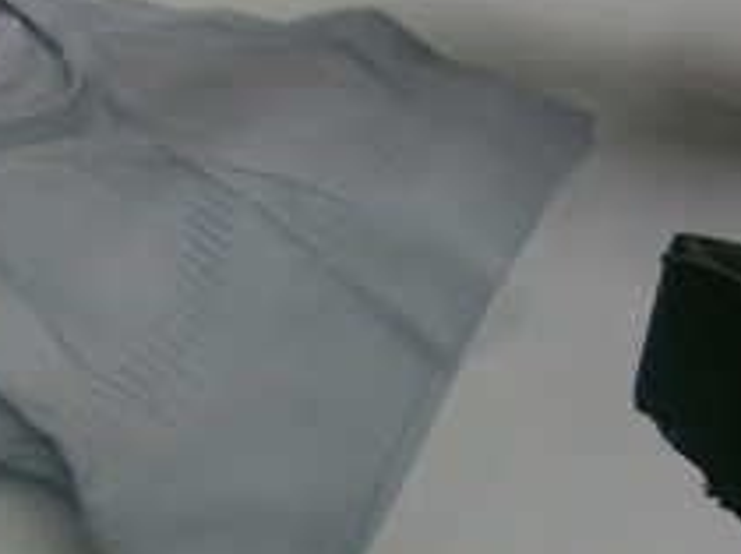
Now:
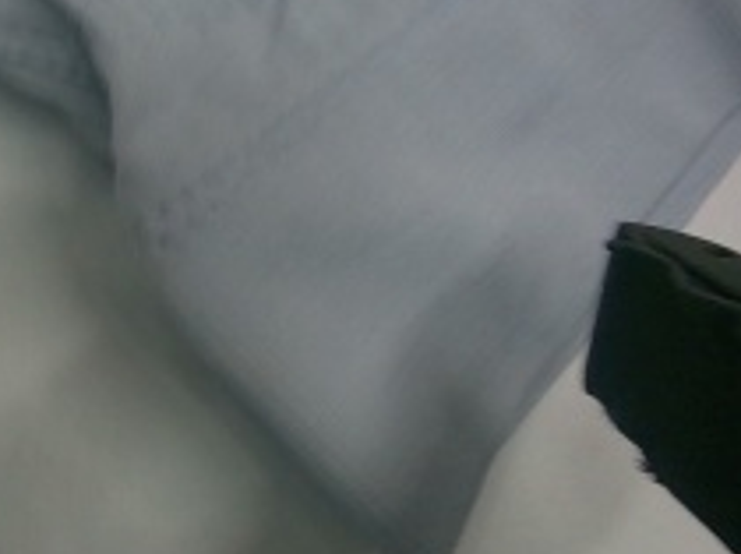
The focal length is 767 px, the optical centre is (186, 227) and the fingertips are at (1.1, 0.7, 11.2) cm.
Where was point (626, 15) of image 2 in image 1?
[347, 342]
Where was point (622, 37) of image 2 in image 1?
[348, 355]
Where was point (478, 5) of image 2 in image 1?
[260, 360]
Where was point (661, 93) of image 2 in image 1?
[383, 379]
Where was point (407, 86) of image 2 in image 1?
[230, 417]
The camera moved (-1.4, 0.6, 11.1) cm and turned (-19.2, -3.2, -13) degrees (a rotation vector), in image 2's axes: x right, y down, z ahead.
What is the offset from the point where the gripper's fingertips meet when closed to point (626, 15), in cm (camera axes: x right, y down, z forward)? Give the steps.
Same point in image 1: (347, 342)
Lens distortion: small
Corrected for the turn = (347, 342) rotated by (19.2, 3.2, 13) degrees = (391, 123)
Shift in x = 391 - 626 = -235 px
Pixels from centre = 391 - 186 = 205 px
Depth = (focal length · move right - pixels from centre · move ahead) / shift = (767 · (-1.4) - 205 · 11.1) / (-235) = (-1073.8 - 2275.5) / (-235) = -3349.3 / (-235) = 14.3 cm
Right of the camera = (x - centre x) · depth / focal length = (626 - 186) · 14.3 / 767 = 8.2 cm
Down from the camera = (y - centre y) · depth / focal length = (15 - 227) · 14.3 / 767 = -4.0 cm
Offset = (right, down, depth) - fingertips = (8.2, -4.0, 14.3) - (1.1, 0.7, 11.2) = (7.1, -4.7, 3.1) cm
Is that point where the fingertips would close? no
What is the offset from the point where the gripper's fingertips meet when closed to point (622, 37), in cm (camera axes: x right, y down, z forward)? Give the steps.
Same point in image 1: (348, 355)
Lens distortion: small
Corrected for the turn = (348, 355) rotated by (19.2, 3.2, 13) degrees = (388, 136)
Shift in x = 388 - 622 = -234 px
Pixels from centre = 388 - 186 = 202 px
Depth = (focal length · move right - pixels from centre · move ahead) / shift = (767 · (-1.4) - 202 · 11.1) / (-234) = (-1073.8 - 2242.2) / (-234) = -3316 / (-234) = 14.2 cm
Right of the camera = (x - centre x) · depth / focal length = (622 - 186) · 14.2 / 767 = 8.1 cm
Down from the camera = (y - centre y) · depth / focal length = (37 - 227) · 14.2 / 767 = -3.5 cm
Offset = (right, down, depth) - fingertips = (8.1, -3.5, 14.2) - (1.1, 0.7, 11.2) = (7.0, -4.2, 3.0) cm
Is that point where the fingertips would close? no
